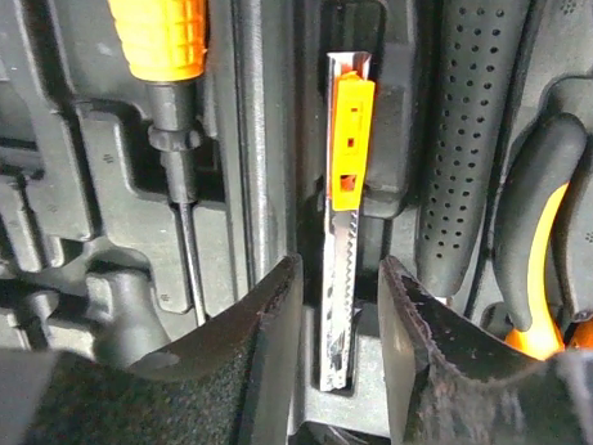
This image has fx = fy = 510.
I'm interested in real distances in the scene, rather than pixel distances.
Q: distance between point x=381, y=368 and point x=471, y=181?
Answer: Approximately 7.9 cm.
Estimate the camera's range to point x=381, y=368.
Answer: Maybe 18.0 cm.
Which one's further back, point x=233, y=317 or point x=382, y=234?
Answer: Point x=382, y=234 lies farther out.
